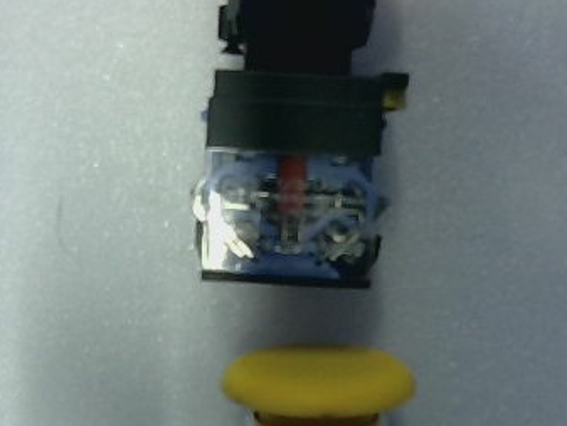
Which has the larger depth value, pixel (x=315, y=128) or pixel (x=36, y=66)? pixel (x=36, y=66)
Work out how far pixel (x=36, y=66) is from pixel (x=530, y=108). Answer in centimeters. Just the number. 11.0
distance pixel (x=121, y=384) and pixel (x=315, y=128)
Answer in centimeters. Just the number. 7.5
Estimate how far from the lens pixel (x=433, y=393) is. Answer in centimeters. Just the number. 17.7
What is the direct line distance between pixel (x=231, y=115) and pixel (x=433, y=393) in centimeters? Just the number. 8.0
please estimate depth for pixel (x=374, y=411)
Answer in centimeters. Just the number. 15.0
